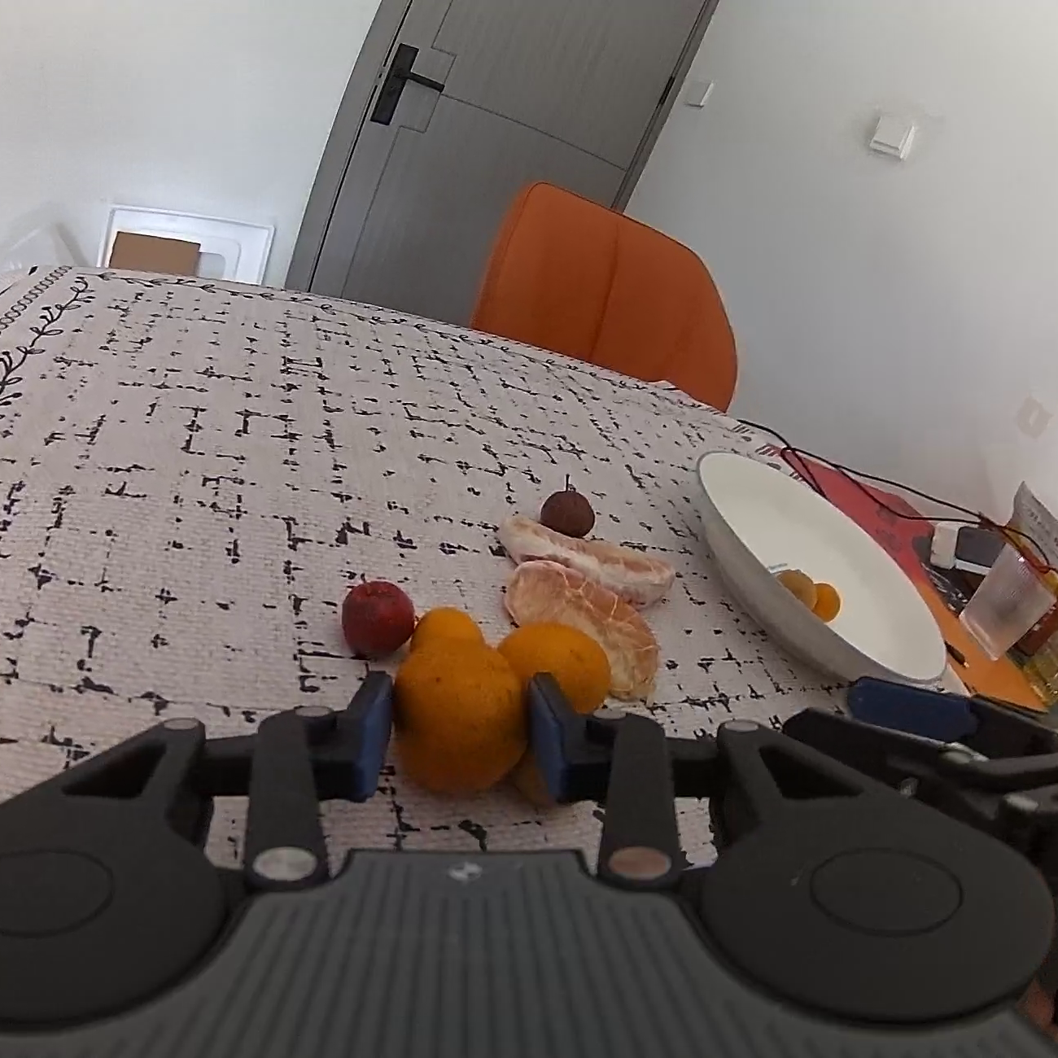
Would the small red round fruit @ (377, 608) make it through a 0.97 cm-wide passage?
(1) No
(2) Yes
1
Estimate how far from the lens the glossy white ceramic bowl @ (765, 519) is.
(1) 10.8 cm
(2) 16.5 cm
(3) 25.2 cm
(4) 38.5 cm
4
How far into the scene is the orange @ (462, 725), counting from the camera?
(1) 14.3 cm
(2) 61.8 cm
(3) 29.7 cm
1
